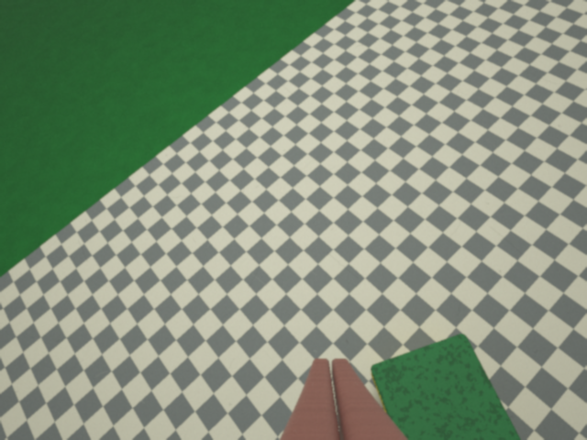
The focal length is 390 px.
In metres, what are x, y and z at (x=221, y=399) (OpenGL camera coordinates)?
(-0.049, -0.122, -0.263)

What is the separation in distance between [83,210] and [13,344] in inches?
53.02

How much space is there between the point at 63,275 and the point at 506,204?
1.194ft

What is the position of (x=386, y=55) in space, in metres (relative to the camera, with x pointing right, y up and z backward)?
(0.092, 0.163, -0.384)

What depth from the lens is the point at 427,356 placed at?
225 millimetres

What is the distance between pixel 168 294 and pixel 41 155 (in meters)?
1.751

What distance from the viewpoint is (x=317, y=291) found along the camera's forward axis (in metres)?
0.286

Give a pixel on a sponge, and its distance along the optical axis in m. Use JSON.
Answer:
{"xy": [442, 394], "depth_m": 0.215}

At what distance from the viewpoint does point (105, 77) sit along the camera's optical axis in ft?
6.150

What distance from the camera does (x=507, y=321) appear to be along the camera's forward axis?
0.832 ft

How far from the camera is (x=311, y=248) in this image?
303 mm

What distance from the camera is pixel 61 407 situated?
281mm

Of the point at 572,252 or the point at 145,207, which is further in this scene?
the point at 145,207

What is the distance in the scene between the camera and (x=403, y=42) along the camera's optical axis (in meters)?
0.388

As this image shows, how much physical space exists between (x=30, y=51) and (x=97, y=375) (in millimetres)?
2437

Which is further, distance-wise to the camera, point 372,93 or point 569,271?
point 372,93

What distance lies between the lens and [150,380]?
278 millimetres
